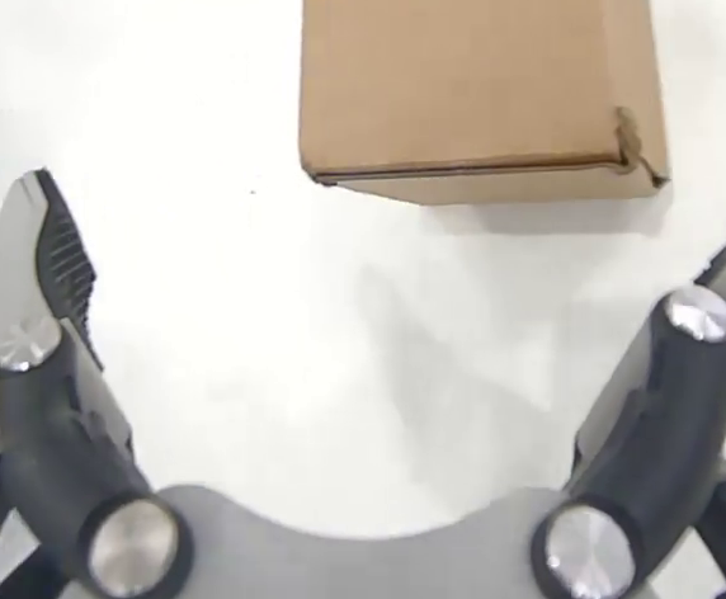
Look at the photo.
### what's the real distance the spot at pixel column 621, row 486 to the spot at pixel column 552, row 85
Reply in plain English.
Around 88 millimeters.

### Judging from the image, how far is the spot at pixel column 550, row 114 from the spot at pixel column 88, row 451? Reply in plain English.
About 104 millimeters apart.

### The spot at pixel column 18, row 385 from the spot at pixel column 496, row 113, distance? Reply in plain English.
My estimate is 102 millimeters.

